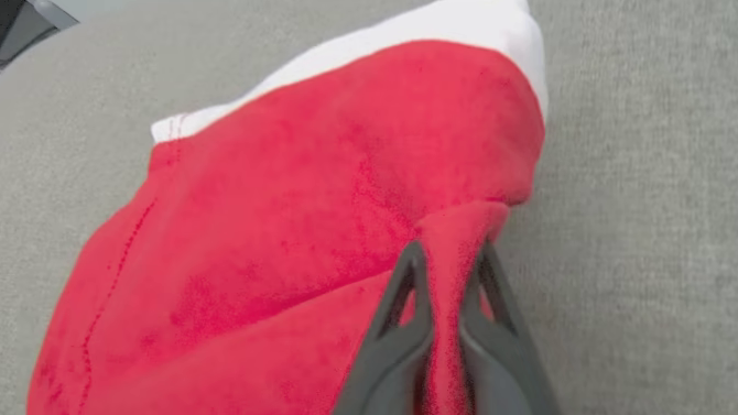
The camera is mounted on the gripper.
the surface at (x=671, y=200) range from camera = 0.141 m
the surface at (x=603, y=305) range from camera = 0.139 m
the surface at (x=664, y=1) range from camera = 0.172 m
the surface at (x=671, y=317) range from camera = 0.129 m
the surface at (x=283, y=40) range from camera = 0.280 m
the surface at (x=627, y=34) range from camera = 0.173 m
